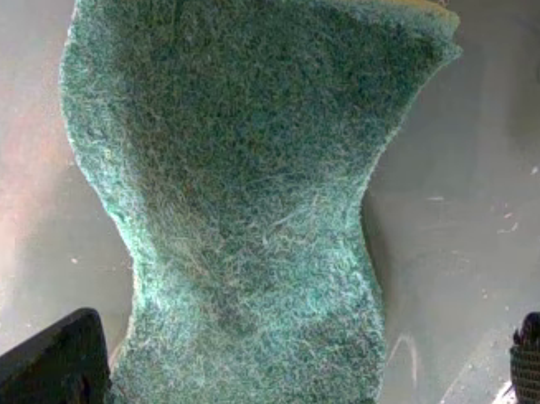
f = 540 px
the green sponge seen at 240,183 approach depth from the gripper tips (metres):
0.007
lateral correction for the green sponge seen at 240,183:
left
